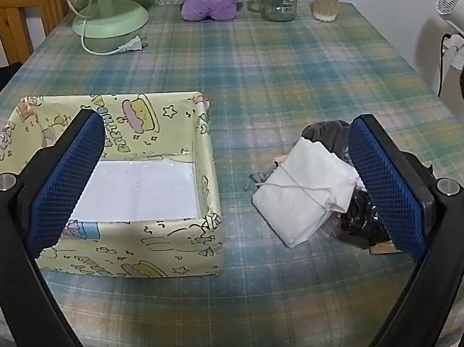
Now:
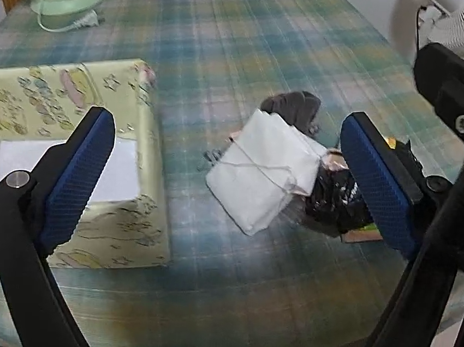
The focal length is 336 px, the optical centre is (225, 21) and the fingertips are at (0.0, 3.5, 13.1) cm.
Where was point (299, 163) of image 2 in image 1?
[338, 185]
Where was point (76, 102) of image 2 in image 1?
[135, 128]
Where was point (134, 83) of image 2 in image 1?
[191, 112]
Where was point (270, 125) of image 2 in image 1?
[313, 151]
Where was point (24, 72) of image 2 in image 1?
[87, 99]
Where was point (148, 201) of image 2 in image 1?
[216, 218]
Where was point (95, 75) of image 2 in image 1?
[155, 105]
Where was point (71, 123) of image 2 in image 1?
[126, 146]
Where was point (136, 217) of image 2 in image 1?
[205, 232]
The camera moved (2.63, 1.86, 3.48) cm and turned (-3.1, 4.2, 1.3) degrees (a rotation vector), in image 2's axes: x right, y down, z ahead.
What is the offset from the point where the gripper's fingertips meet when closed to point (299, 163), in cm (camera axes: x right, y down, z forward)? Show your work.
Match in image 1: (338, 185)
Lens distortion: too large to triangulate
Depth by eye ~ 22.5 cm
Right of the camera ~ 5.4 cm
Down from the camera ~ 10.4 cm
From the fingertips = (right, down, depth) - fingertips = (5.4, 10.4, 22.5) - (0.0, 3.5, 13.1) = (5.4, 6.9, 9.4) cm
Between the fingers? no
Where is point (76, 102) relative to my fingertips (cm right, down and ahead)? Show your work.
Match in image 1: (135, 128)
Lens distortion: too large to triangulate
Depth by eye ~ 28.8 cm
Right of the camera ~ -14.0 cm
Down from the camera ~ 7.6 cm
From the fingertips = (right, down, depth) - fingertips = (-14.0, 7.6, 28.8) - (0.0, 3.5, 13.1) = (-14.0, 4.1, 15.7) cm
Between the fingers? no
